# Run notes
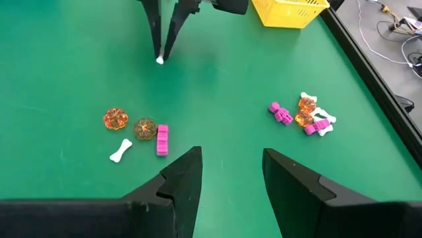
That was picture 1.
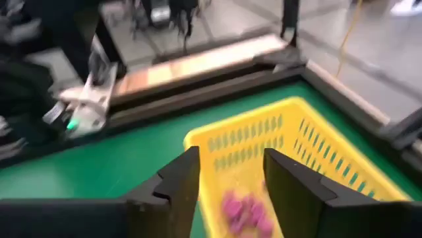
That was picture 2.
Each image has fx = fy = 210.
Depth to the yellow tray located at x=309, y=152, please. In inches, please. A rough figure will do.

Approx. 7 in.

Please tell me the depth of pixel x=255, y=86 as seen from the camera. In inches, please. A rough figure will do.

Approx. 12 in.

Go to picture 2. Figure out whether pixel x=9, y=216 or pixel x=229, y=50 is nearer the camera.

Pixel x=9, y=216.

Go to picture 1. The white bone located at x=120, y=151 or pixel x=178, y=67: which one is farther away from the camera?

Pixel x=178, y=67.

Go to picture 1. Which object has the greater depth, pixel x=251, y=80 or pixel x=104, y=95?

Pixel x=251, y=80.

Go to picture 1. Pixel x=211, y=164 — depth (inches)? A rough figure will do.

Approx. 9 in.

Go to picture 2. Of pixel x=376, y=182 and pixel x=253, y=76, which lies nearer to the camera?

Pixel x=376, y=182.

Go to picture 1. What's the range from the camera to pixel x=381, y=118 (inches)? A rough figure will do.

Approx. 13 in.

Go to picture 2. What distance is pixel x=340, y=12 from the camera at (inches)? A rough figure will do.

Approx. 107 in.

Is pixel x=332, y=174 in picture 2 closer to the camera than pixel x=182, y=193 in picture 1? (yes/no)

No.

